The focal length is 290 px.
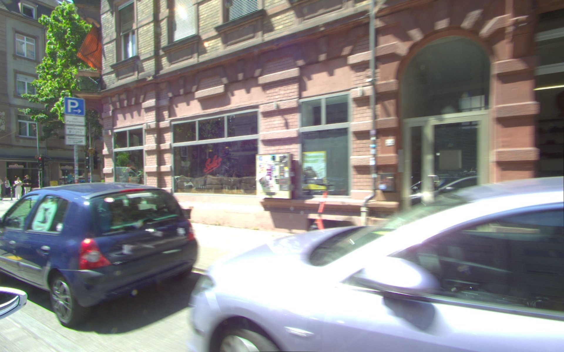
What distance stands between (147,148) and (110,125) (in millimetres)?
2750

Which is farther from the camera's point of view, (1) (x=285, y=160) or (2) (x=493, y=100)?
(1) (x=285, y=160)

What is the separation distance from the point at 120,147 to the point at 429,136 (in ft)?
44.4

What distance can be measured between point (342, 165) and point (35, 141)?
3249cm

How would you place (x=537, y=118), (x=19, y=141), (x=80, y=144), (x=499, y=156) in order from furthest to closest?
(x=19, y=141), (x=537, y=118), (x=80, y=144), (x=499, y=156)

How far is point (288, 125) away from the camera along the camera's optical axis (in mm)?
7001

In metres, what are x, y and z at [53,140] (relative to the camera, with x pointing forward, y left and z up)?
(28.24, 22.45, 3.88)

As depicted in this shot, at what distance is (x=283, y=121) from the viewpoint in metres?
7.07

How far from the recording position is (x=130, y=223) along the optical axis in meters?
3.59

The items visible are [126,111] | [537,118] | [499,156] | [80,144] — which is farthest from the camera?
[126,111]

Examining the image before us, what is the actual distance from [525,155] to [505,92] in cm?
576

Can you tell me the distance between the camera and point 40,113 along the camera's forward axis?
22781 millimetres

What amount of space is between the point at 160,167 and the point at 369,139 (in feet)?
22.8

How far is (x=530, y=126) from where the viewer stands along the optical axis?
8.83 meters

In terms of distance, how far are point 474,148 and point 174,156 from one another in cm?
852

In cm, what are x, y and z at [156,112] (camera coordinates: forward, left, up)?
(976, 427, 225)

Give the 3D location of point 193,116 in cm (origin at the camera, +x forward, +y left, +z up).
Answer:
(874, 270, 189)

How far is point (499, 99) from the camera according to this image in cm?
474

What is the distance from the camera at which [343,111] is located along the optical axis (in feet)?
20.5

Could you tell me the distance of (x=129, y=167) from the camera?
11.2 metres

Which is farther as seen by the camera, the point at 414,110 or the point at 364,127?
the point at 414,110

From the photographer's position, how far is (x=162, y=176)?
9.63 metres

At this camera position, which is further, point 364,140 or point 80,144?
point 80,144
